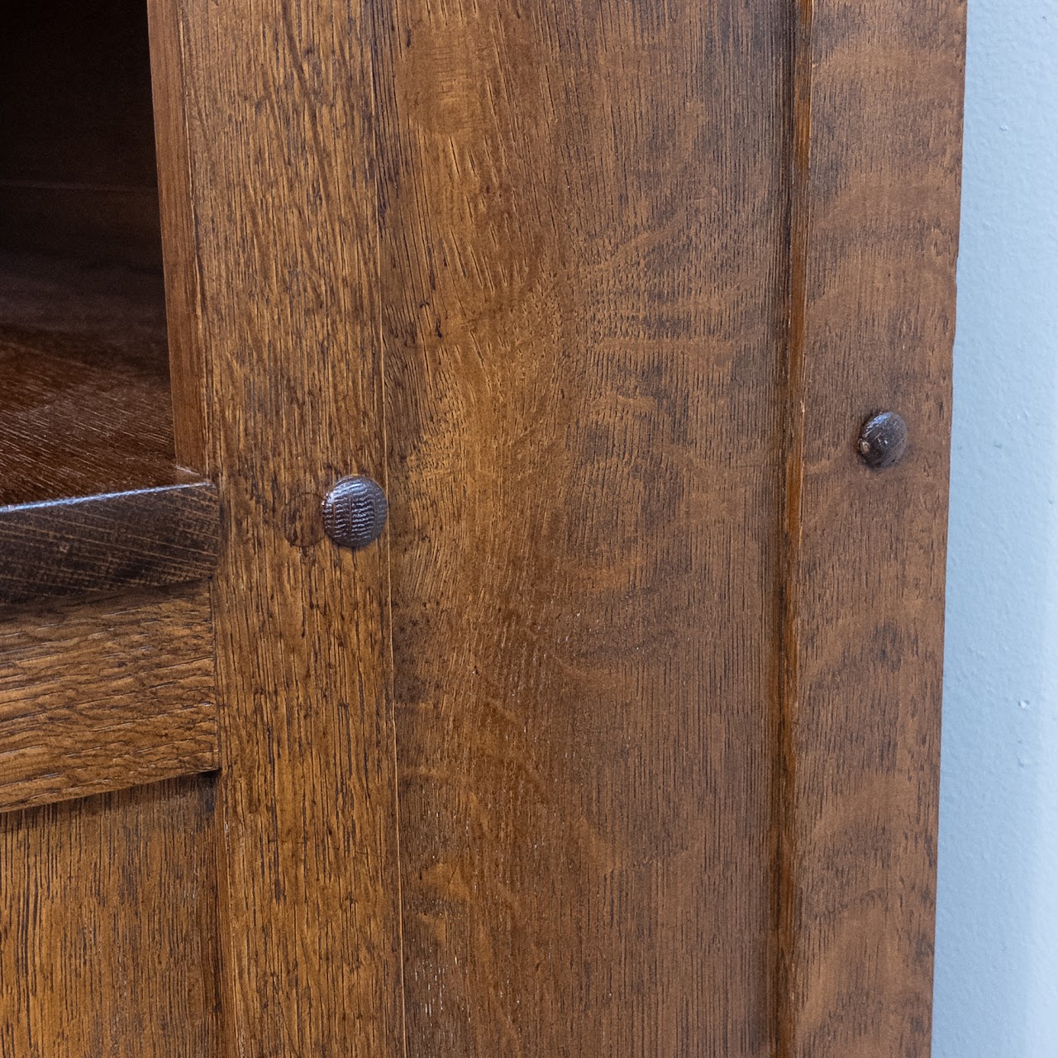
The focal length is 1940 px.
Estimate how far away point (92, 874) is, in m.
0.343
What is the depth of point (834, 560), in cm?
41.5
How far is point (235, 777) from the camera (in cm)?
34.9
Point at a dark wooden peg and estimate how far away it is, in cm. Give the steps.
Location: (355, 512)
Edges: (345, 546), (365, 477)
Span in pixels = sqrt((365 - 345)^2 + (546 - 477)^2) = 72 px
Physical span: about 1.3 cm
Depth = focal length * physical span / span in pixels = 1940 * 1.3 / 72 = 35.0 cm
